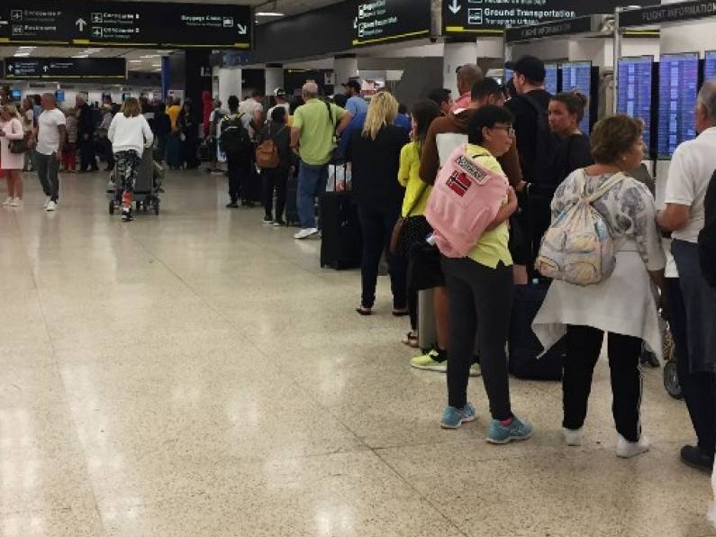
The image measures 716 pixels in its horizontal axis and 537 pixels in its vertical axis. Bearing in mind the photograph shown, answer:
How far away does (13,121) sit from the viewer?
14.6 m

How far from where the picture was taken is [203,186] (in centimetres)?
1876

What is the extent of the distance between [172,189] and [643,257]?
1445 centimetres

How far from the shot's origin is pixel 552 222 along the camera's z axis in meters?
4.28

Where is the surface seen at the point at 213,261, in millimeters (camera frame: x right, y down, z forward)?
(-1313, -62, 9722)

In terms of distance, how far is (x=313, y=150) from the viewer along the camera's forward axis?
10590 millimetres

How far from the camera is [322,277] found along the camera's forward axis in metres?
8.86

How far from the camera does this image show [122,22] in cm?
1755

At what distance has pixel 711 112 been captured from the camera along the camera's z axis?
4.00 m

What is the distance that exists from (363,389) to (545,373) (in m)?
0.97

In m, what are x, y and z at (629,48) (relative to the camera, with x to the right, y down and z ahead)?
(2.45, -1.99, 9.45)

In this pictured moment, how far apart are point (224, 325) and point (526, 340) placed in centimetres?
224

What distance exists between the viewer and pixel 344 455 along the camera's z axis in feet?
14.2

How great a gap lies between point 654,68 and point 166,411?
3.97m

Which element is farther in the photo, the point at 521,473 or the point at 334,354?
the point at 334,354

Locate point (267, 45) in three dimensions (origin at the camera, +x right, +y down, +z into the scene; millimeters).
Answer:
(-1865, -4626, 22050)

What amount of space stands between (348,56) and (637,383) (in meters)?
15.3

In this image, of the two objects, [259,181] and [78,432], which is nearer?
[78,432]

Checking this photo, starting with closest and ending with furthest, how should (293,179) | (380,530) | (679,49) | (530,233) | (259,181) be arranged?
(380,530)
(530,233)
(679,49)
(293,179)
(259,181)

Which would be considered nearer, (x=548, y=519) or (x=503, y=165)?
(x=548, y=519)

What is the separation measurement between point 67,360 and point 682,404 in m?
3.31

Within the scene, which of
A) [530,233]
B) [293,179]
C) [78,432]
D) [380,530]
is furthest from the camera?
[293,179]

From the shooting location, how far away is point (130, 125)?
41.6 feet
